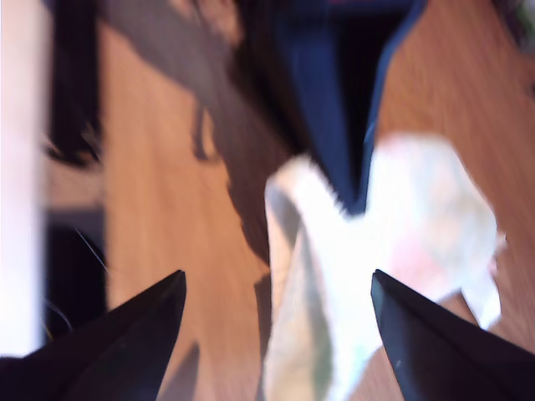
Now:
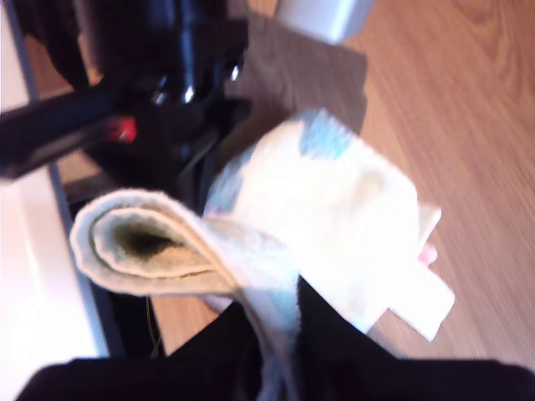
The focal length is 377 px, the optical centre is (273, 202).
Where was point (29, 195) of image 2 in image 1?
[27, 166]
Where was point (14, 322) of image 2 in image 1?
out of view
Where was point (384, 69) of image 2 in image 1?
hidden
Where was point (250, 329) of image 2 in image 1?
on the gripper
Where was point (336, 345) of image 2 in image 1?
on the gripper
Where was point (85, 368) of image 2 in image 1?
on the gripper
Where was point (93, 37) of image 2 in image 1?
moved
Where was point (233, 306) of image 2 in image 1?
on the gripper
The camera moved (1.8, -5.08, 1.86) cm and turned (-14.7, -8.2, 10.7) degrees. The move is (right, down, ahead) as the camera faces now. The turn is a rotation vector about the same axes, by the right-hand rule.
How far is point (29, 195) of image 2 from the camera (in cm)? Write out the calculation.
Match in image 1: (27, 166)
Lens distortion: small
Corrected for the turn = (27, 166) rotated by (14.7, 8.2, -10.7) degrees = (79, 112)
Disparity in y = 112 - 195 = -83 px
Pixels from centre = 112 - 202 = -90 px
Depth = (focal length × move down - pixels from centre × move ahead) / disparity = (377 × (-5.08) - (-90) × 1.86) / (-83) = (-1915.16 - (-167.4)) / (-83) = -1747.76 / (-83) = 21.1 cm
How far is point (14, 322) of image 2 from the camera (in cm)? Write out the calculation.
Match in image 1: out of view, so can't triangulate
Estimated depth ≈ 19.6 cm
